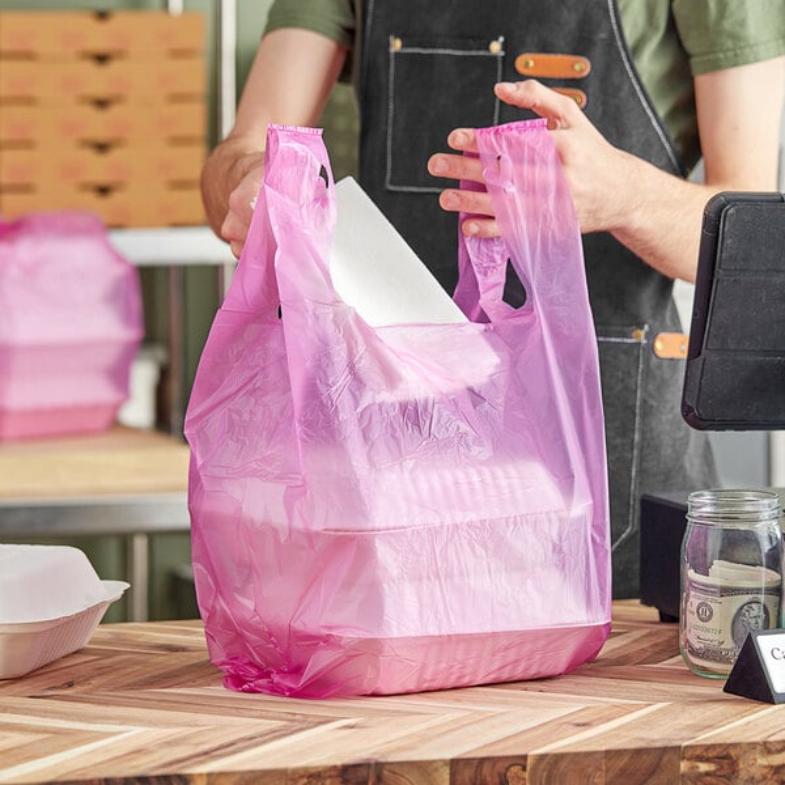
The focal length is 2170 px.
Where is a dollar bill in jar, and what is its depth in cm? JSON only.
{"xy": [726, 611], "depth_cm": 188.8}
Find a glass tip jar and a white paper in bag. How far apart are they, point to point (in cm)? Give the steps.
Glass tip jar: at (728, 576), depth ≈ 188.7 cm
White paper in bag: at (382, 267), depth ≈ 193.9 cm
Offset across the image ≈ 40.5 cm
Depth offset = 193.9 - 188.7 = 5.2 cm
Total distance = √(offset across the image² + depth offset²) = √(40.5² + 5.2²) = 40.8 cm
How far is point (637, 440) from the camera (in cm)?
261.6
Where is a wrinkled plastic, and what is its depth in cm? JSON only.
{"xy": [402, 455], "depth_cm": 182.7}
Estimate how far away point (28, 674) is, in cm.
196.7
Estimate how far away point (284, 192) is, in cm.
188.0
